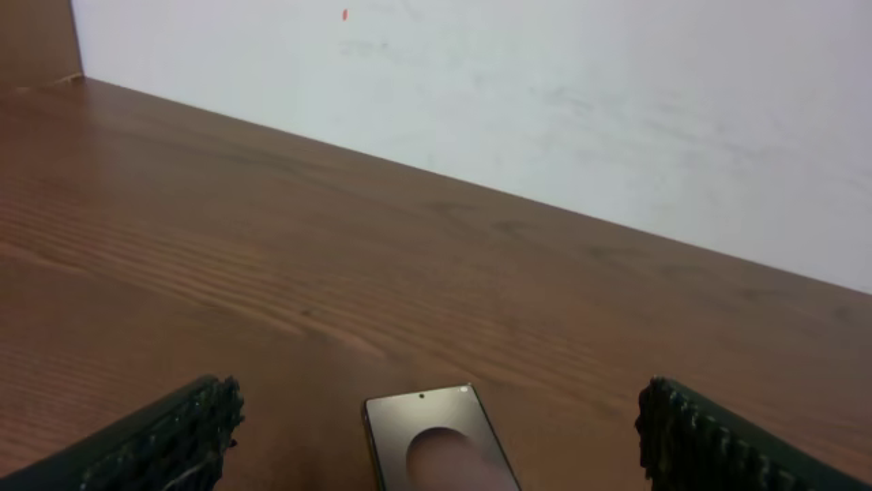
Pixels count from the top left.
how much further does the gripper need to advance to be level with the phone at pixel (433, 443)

113 millimeters.

